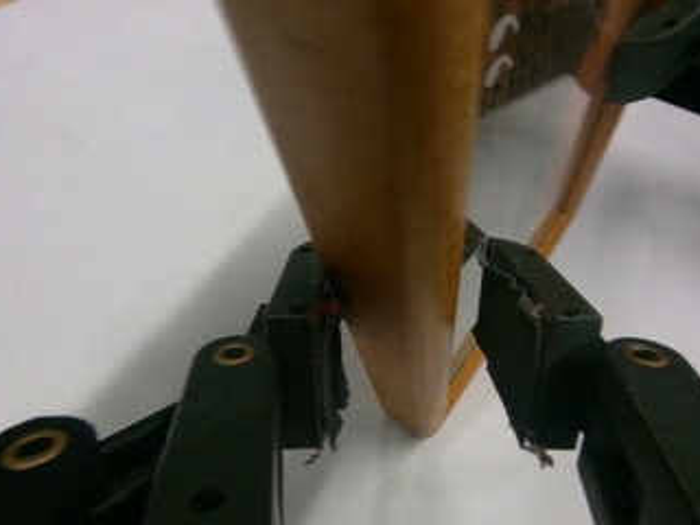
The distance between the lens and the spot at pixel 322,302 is 0.083 m.
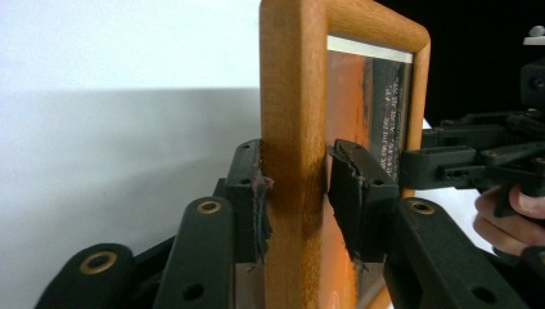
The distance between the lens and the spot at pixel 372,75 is 0.140 m.
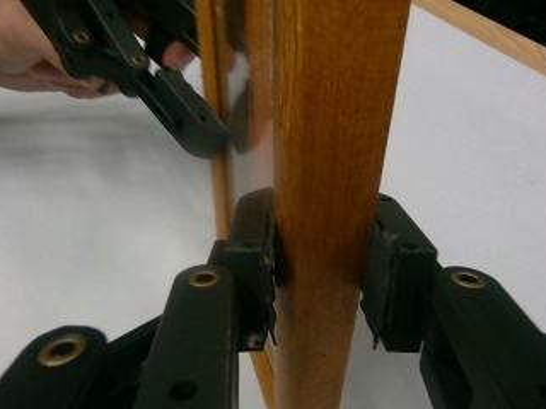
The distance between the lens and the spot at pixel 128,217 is 0.254 m.
